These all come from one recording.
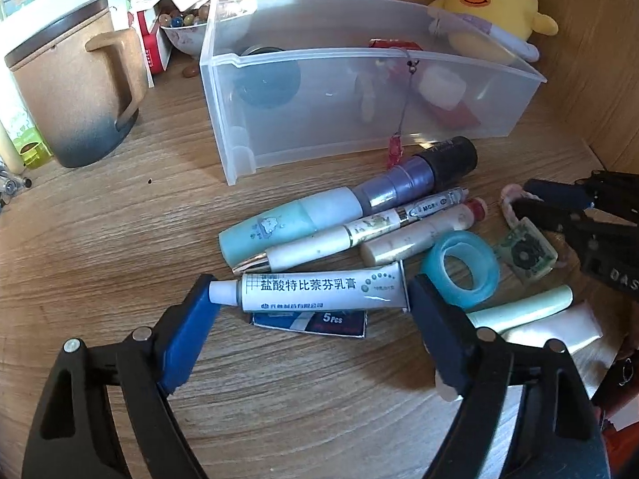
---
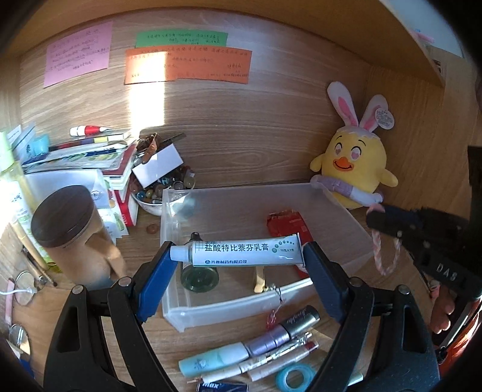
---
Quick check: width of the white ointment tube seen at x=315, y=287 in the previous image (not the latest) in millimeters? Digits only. 15
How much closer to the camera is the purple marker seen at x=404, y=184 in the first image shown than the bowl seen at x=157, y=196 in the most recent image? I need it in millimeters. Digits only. 112
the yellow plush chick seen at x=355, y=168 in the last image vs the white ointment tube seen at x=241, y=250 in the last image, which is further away yellow plush chick
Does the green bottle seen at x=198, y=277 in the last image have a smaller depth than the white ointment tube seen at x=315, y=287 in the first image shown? No.
